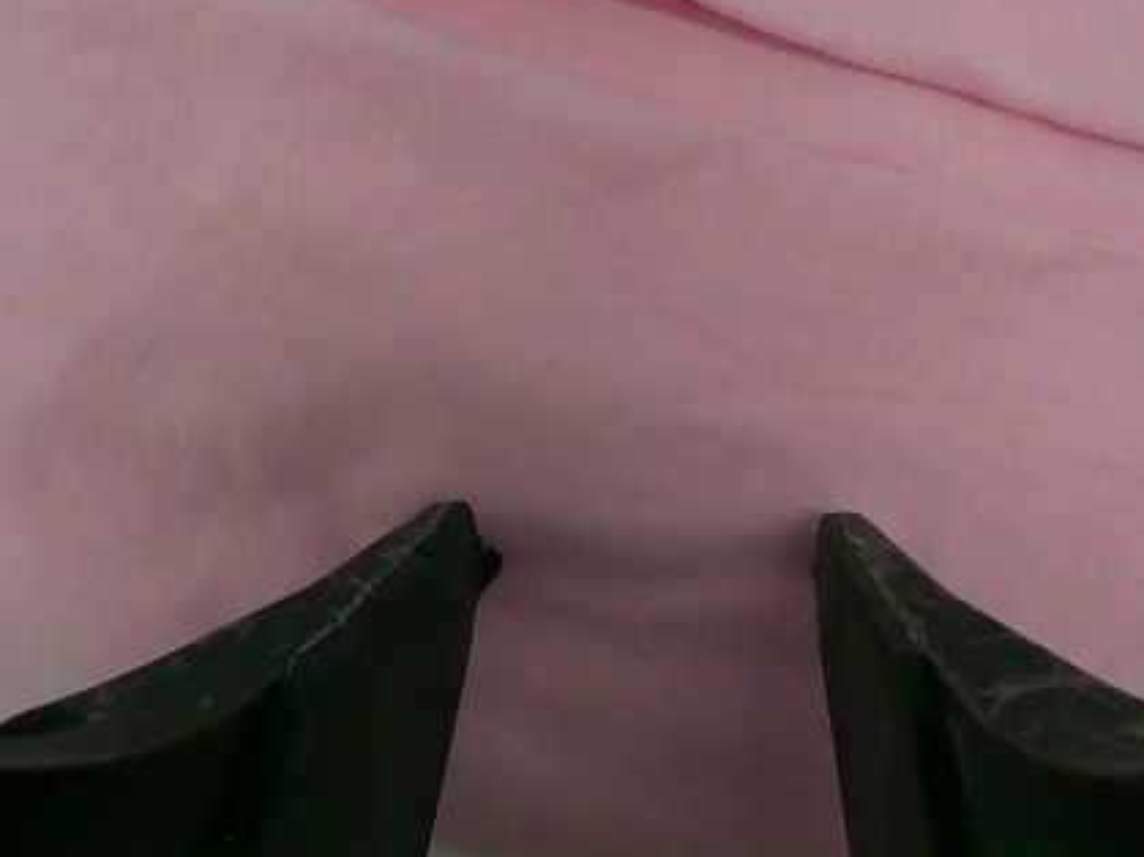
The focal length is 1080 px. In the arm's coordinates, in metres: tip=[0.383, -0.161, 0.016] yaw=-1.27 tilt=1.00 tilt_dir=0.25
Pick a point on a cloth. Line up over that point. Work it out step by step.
Cloth: at (271, 211)
Going straight down, the gripper lands at: (639, 534)
Gap right in the picture ≈ -0.052 m
Gap up in the picture ≈ 0.045 m
Picture right, in the arm's axes = (cos(yaw), sin(yaw)) = (cos(-1.27), sin(-1.27)) = (0.296, -0.955)
Picture up, in the arm's axes = (-sin(yaw), cos(yaw)) = (0.955, 0.296)
Move = gap right × picture right + gap up × picture up = -0.052 × (0.296, -0.955) + 0.045 × (0.955, 0.296) = (0.028, 0.063) m
Target = tip + move = (0.383, -0.161) + (0.028, 0.063) = (0.411, -0.098) m
Length of the move = √(0.028² + 0.063²) = 0.069 m
Lined up already (within 0.02 m)? 0.069 ≥ 0.02, so no
